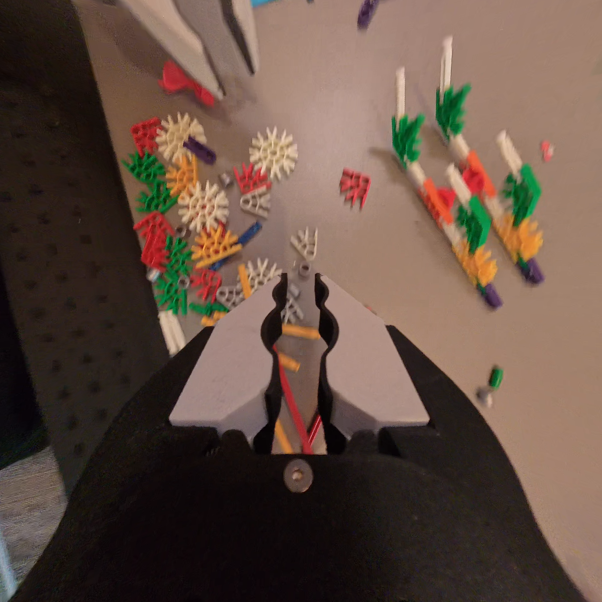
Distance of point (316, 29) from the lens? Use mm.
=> Approx. 201 mm.
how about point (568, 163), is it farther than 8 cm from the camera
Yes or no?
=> Yes.
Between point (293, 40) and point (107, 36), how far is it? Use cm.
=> Approx. 14.8 cm.
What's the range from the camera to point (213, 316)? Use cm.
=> Approx. 20.5 cm.
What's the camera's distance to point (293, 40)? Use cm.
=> Approx. 20.1 cm.
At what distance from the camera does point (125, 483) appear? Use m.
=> Approx. 0.051 m.
